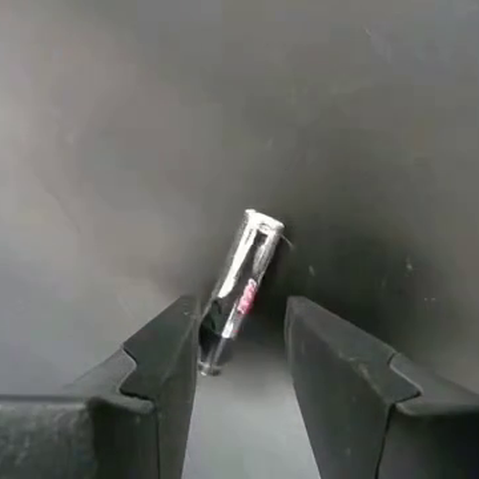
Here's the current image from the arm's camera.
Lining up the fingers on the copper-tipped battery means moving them 0.005 metres left and 0.000 metres up.
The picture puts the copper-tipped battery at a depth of 0.113 metres.
